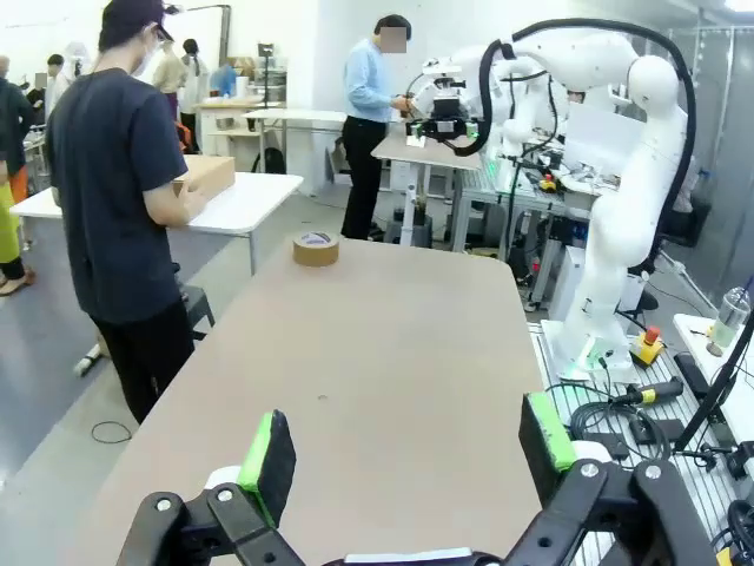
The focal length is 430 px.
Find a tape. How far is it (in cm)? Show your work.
Location: (315, 248)
Edges: (293, 249), (338, 249)
Apparent size = 338 - 293 = 45 px
Actual size ≈ 10.4 cm
Distance from the camera = focal length · actual size / apparent size = 430 · 10.4 / 45 = 99.4 cm
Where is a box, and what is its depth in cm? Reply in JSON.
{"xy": [210, 173], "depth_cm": 132.5}
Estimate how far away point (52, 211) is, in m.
1.289
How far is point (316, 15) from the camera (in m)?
3.588
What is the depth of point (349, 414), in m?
0.599
